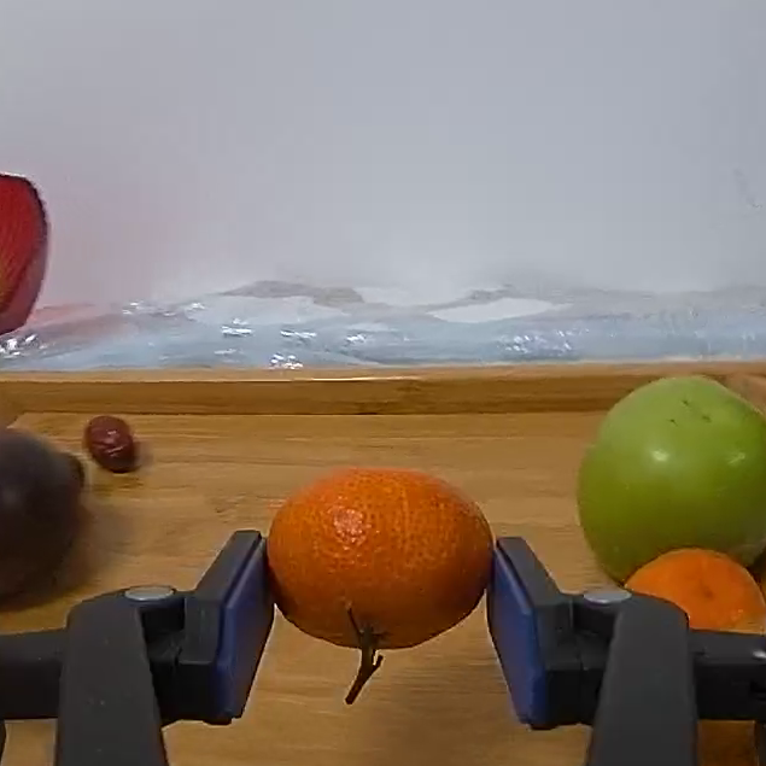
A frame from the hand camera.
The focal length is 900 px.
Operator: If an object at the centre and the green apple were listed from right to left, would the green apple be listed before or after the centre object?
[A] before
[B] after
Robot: A
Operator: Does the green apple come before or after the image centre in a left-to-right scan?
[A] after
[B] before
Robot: A
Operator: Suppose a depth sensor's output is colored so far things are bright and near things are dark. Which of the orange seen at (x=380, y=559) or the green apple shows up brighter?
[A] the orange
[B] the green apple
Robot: B
